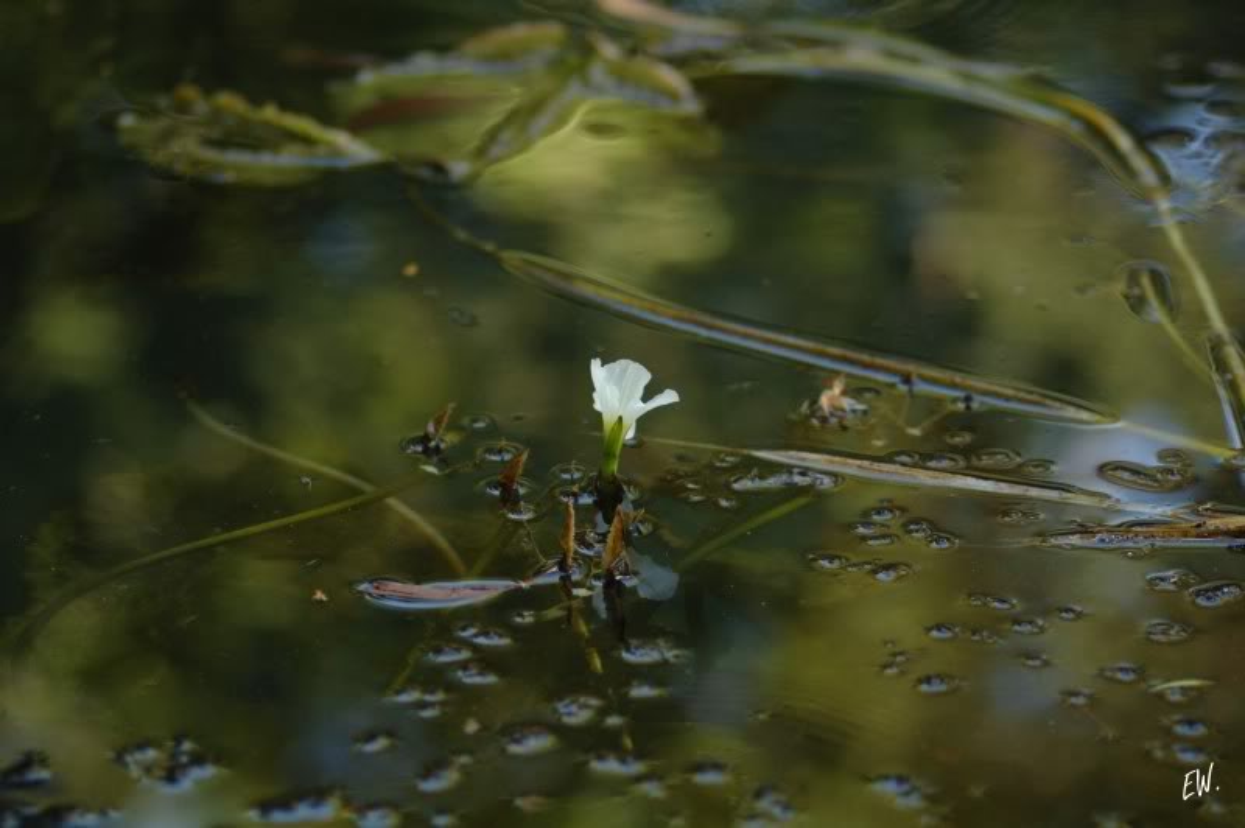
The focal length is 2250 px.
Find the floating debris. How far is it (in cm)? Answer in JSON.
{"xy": [431, 593], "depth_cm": 45.9}
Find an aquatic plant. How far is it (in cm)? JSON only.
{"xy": [621, 406], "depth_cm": 47.1}
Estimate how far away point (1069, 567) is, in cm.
46.7
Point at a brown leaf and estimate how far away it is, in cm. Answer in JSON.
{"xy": [568, 537], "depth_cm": 46.0}
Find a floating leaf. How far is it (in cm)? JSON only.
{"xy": [238, 140], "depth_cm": 64.6}
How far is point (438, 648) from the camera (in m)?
0.447
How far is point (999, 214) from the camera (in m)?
0.603
